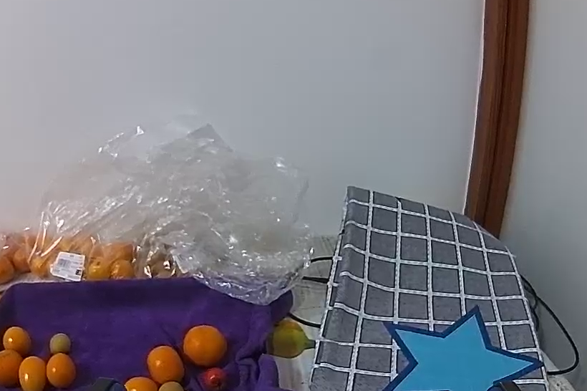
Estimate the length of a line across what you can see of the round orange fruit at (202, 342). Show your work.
Real span: about 4.4 cm
Endpoints: (189, 329), (220, 360)
Span in pixels = sqrt((220 - 189)^2 + (360 - 329)^2) = 44 px
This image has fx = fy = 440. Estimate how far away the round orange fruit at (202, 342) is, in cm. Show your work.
Depth = focal length * real span / span in pixels = 440 * 4.4 / 44 = 44.0 cm
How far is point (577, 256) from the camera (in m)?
0.53
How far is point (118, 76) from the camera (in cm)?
56.1
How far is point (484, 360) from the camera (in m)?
0.42
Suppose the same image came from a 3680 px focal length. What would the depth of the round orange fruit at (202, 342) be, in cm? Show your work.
Depth = focal length * real span / span in pixels = 3680 * 4.4 / 44 = 368.0 cm
